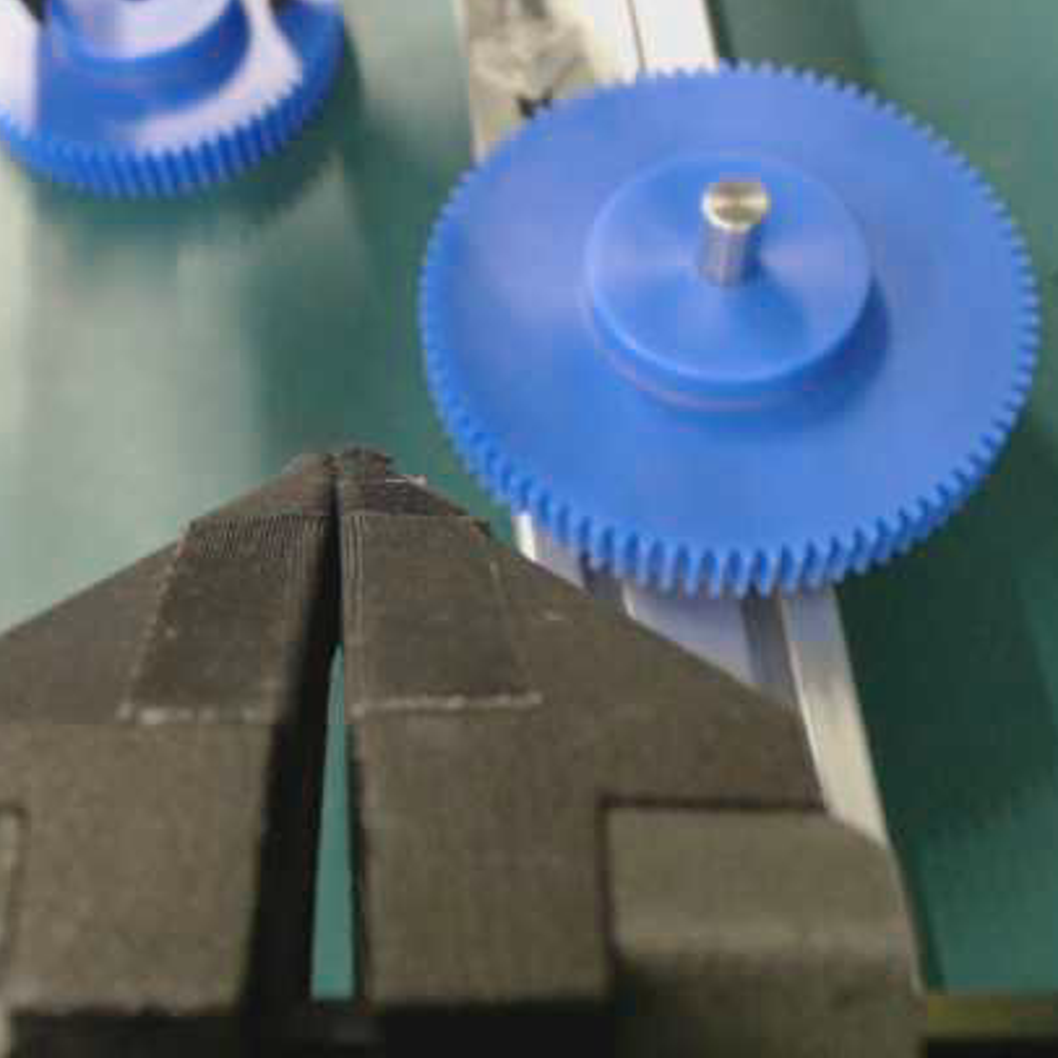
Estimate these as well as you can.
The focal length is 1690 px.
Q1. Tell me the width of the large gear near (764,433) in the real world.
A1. 11.9 centimeters

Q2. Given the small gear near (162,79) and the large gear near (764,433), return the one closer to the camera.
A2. the large gear

